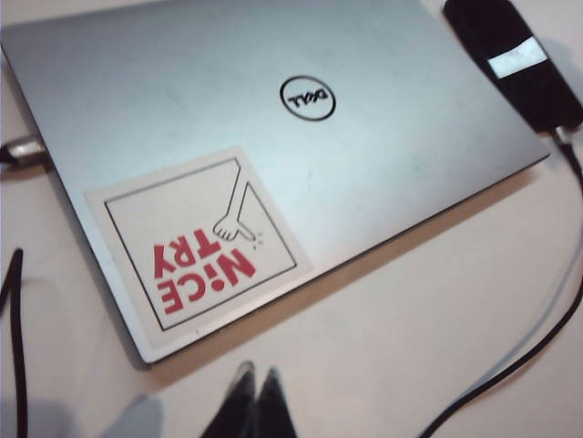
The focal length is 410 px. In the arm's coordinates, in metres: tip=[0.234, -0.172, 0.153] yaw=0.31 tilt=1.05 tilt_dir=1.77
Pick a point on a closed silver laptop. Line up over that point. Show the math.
Closed silver laptop: pixel (273, 137)
Spot straight below the gripper: (229, 425)
Error right in the picture ≈ 0.010 m
Error up in the picture ≈ 0.165 m
Picture right, in the arm's axes = (cos(yaw), sin(yaw)) = (cos(0.31), sin(0.31)) = (0.952, 0.305)
Picture up, in the arm's axes = (-sin(yaw), cos(yaw)) = (-0.305, 0.952)
Move = error right * picture right + error up * picture up = 0.010 * (0.952, 0.305) + 0.165 * (-0.305, 0.952) = (-0.041, 0.160) m
Goal = tip + move = (0.234, -0.172) + (-0.041, 0.160) = (0.193, -0.012) m
Length of the move = sqrt((-0.041)^2 + 0.160^2) = 0.165 m
Lined up to begin with (within 0.02 m)? 0.165 >= 0.02, so no
